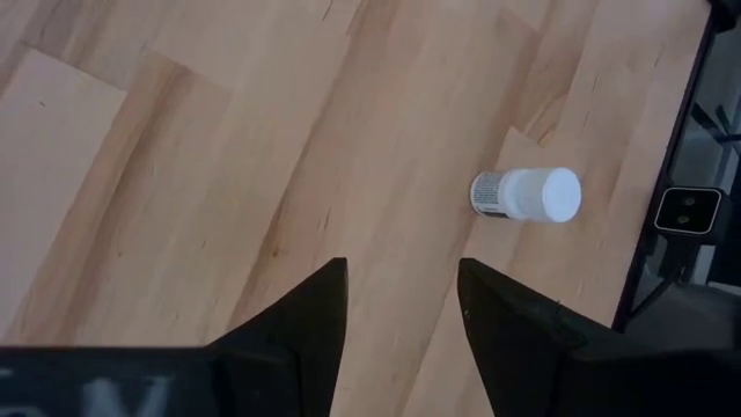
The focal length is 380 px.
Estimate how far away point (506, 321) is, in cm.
7.6
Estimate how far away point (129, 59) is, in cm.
18.8
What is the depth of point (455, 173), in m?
0.274
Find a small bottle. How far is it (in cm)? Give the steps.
Position in the image: (521, 195)
Endpoints: (470, 195), (580, 195)
Apparent size = 580 - 470 = 110 px
True size ≈ 7.2 cm
Distance from the camera = focal length · true size / apparent size = 380 · 7.2 / 110 = 24.9 cm
